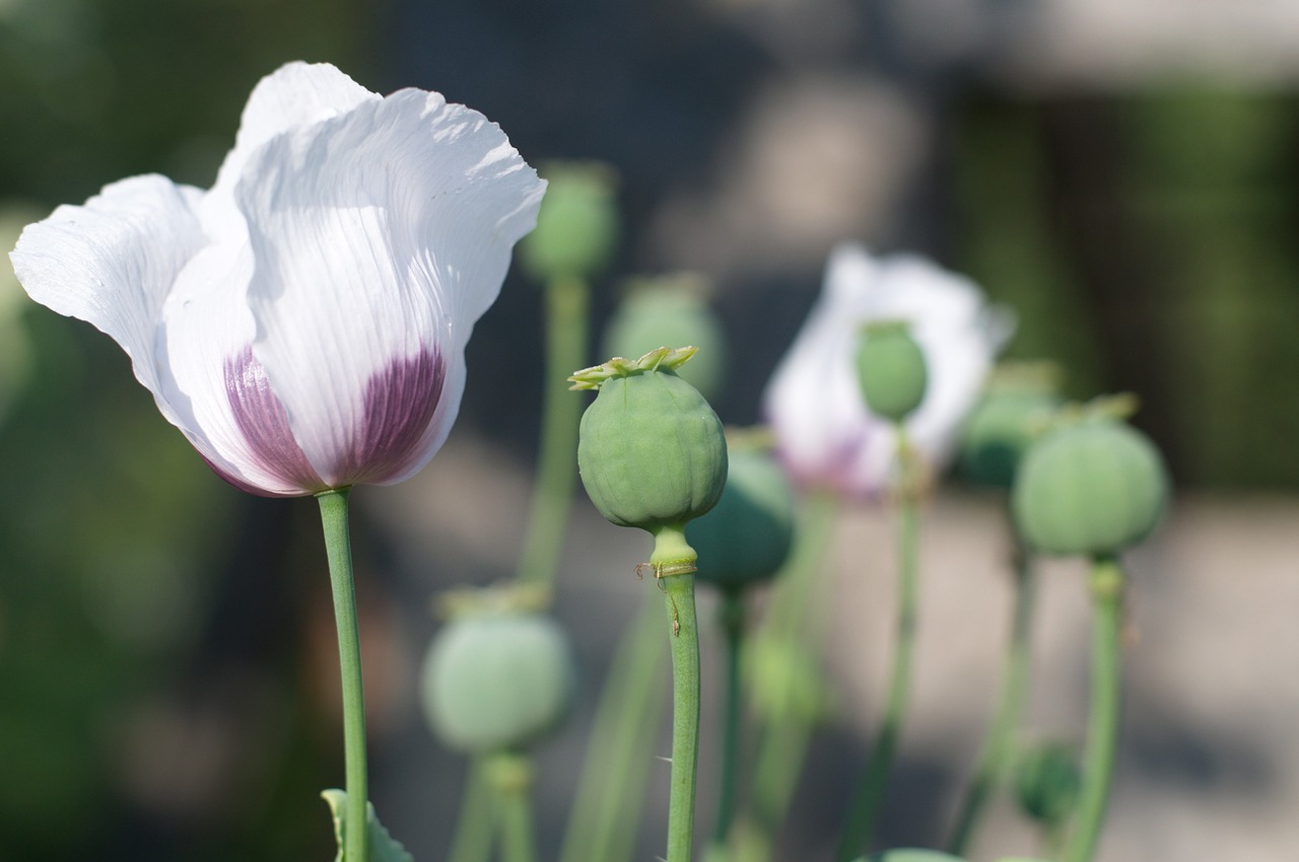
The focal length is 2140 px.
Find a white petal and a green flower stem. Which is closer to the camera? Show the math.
White petal: pixel (381, 270), depth ≈ 47.3 cm
Green flower stem: pixel (1005, 709), depth ≈ 66.1 cm
Depths: 47.3 < 66.1
Closer to the camera: white petal
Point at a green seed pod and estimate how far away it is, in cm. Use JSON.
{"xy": [650, 444], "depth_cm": 43.4}
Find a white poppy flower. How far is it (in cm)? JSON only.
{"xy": [302, 281], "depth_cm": 46.9}
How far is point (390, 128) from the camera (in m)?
0.458
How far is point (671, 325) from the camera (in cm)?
74.6
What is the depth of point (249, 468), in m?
0.475
